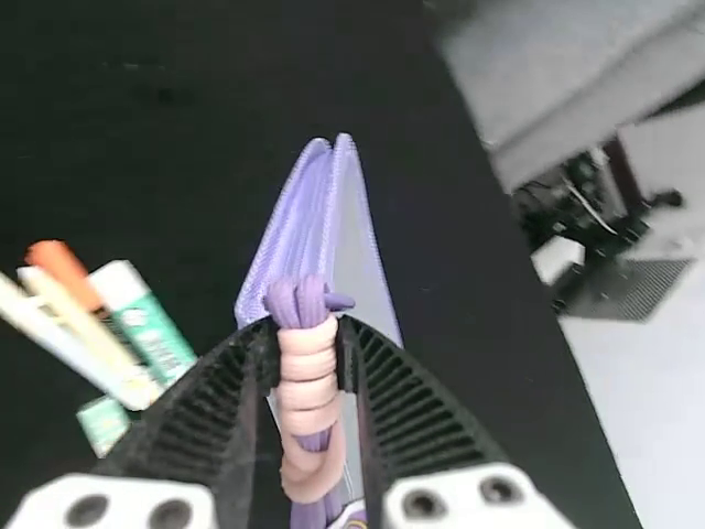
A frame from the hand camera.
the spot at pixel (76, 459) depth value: 10.0 inches
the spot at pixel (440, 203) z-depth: 14.8 inches
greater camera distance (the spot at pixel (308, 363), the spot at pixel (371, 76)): the spot at pixel (371, 76)
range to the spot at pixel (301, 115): 12.8 inches
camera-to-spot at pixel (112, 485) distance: 3.0 inches
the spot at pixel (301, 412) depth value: 5.0 inches
